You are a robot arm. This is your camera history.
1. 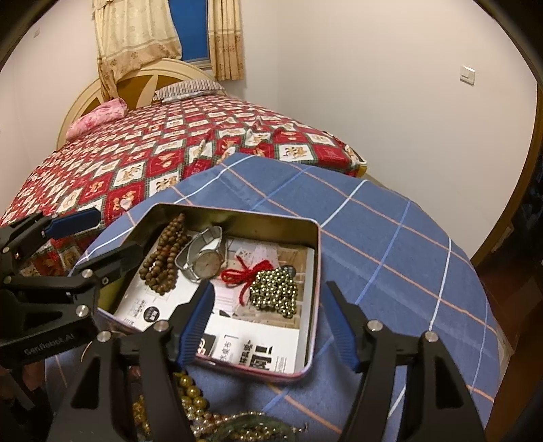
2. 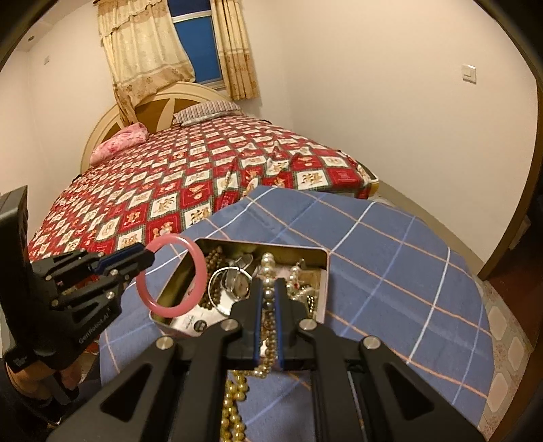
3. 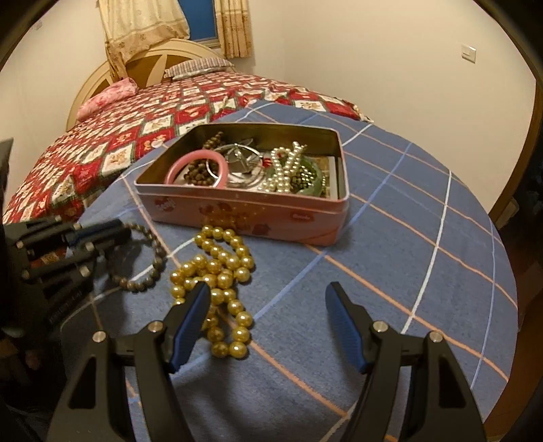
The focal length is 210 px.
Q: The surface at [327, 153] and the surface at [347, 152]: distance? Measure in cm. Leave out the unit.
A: 5.0
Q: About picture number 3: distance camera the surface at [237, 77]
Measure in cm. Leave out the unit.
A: 95.2
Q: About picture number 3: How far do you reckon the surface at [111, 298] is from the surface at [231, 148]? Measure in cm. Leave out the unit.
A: 21.4
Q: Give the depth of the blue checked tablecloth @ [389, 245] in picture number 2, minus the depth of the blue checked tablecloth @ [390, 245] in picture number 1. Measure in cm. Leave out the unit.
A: 6.2
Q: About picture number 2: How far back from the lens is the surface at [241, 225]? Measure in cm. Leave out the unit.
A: 38.3
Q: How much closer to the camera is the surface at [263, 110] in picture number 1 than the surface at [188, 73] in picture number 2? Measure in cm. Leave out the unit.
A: 68.7
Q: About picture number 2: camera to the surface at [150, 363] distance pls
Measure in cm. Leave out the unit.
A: 5.3
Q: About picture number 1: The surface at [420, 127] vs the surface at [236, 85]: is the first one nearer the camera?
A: yes
